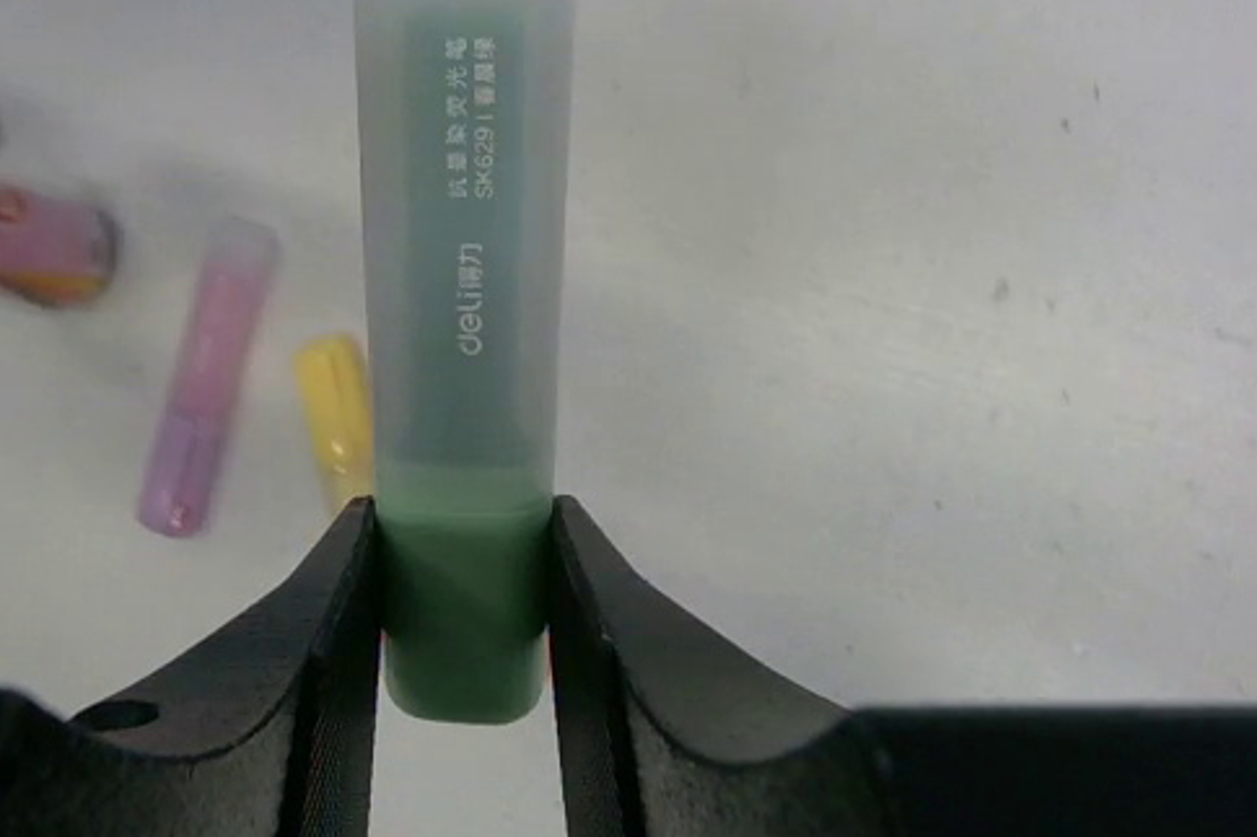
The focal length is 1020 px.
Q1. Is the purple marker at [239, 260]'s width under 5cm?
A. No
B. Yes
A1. B. Yes

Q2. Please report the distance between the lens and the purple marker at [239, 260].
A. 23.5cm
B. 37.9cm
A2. B. 37.9cm

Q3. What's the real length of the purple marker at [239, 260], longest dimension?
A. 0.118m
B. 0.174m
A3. A. 0.118m

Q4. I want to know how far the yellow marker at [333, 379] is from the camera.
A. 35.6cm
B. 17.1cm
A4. A. 35.6cm

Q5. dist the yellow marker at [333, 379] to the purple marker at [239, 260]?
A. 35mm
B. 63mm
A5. B. 63mm

